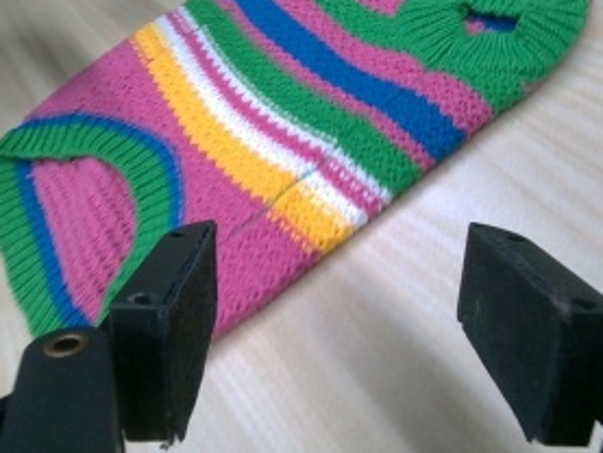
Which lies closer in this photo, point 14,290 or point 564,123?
point 564,123

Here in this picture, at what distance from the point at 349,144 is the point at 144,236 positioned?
8.4 centimetres

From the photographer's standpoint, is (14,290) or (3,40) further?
(3,40)

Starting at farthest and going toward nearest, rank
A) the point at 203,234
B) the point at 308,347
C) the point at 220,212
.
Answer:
the point at 220,212, the point at 308,347, the point at 203,234

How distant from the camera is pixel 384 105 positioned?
0.571 feet

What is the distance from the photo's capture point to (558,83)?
16.8 centimetres

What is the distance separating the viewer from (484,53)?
17.2cm

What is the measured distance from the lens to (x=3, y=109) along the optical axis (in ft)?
0.83

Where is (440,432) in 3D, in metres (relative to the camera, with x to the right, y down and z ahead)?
(0.038, 0.056, 0.130)

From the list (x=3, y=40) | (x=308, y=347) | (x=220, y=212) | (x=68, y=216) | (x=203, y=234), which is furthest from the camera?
(x=3, y=40)

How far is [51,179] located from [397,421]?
7.07 inches

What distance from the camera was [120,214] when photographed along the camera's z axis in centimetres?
18.8

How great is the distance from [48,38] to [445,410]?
11.33 inches

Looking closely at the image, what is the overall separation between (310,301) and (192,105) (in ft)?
0.34

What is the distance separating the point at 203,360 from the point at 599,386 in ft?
0.21

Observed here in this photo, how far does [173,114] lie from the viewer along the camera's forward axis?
206 millimetres

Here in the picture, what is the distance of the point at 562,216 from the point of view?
0.15m

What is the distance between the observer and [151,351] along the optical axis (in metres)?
0.07

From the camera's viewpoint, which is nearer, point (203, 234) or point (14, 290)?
point (203, 234)

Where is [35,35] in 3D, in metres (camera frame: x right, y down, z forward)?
(-0.160, -0.115, 0.280)

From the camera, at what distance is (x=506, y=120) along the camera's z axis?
16.8 centimetres

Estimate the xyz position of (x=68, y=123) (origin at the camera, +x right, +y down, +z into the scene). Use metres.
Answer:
(-0.109, -0.048, 0.218)

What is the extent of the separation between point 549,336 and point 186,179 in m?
0.15
